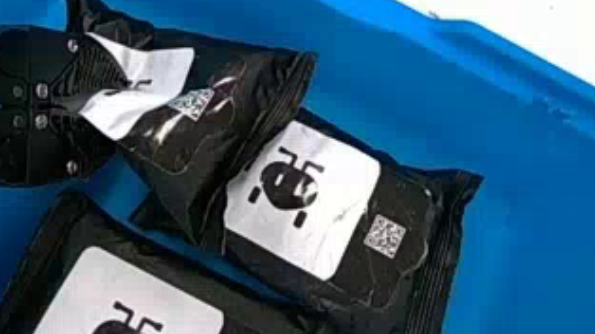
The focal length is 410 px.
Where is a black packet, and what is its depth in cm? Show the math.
Pixel: (368, 272)
Endpoints: (312, 308), (372, 148)
Size in the image = √((372 − 312)² + (308 − 148)²) = 171 px
Real size ≈ 7.6 cm
Distance from the camera = focal length × real size / size in the image = 410 × 7.6 / 171 = 18.2 cm
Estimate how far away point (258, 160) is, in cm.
18.0
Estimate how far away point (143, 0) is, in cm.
21.3
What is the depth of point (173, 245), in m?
0.193
